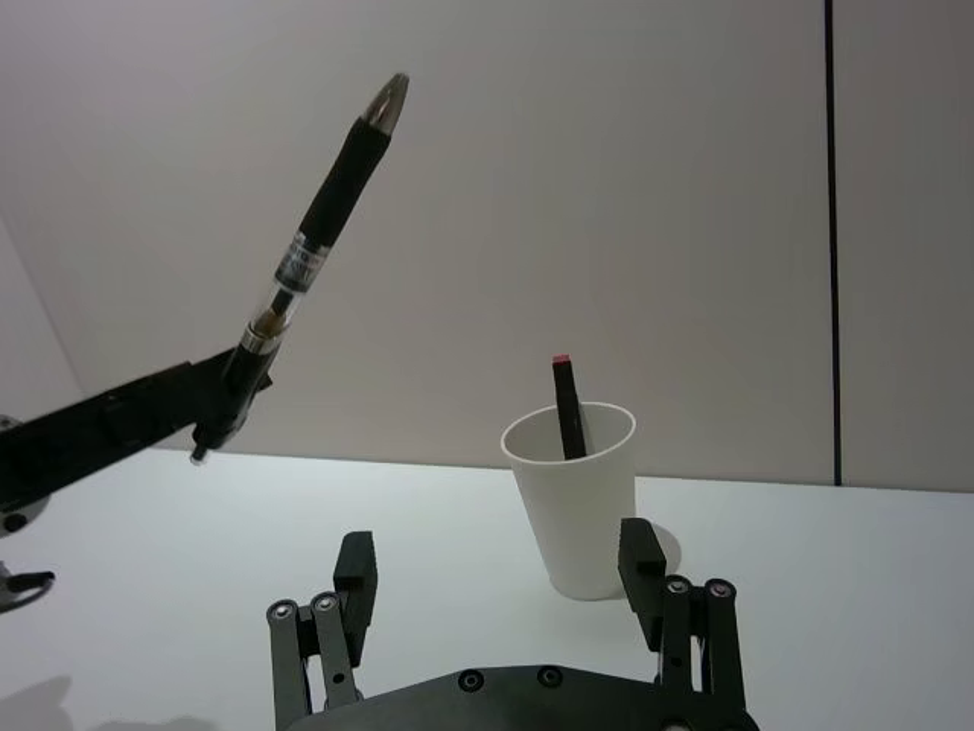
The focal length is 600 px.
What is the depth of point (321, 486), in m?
0.64
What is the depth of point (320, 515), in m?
0.59
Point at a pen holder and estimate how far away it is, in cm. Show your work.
Location: (576, 495)
Opposite edges: (524, 501), (633, 501)
Size in the image = 633 - 524 = 109 px
True size: about 6.9 cm
Depth = focal length * true size / size in the image = 600 * 6.9 / 109 = 38.0 cm
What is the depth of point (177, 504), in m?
0.67
